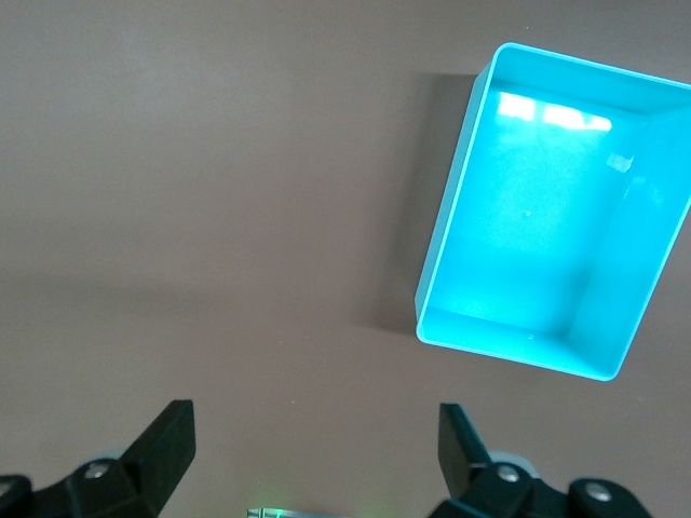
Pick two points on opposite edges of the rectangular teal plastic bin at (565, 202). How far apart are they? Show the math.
Physical size ≈ 31.8 cm
Opposite edges: (521, 361), (602, 65)
Apparent size = √((602 − 521)² + (361 − 65)²) = 307 px
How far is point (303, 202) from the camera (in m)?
0.540
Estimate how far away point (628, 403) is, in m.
0.597
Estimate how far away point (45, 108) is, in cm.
52.0
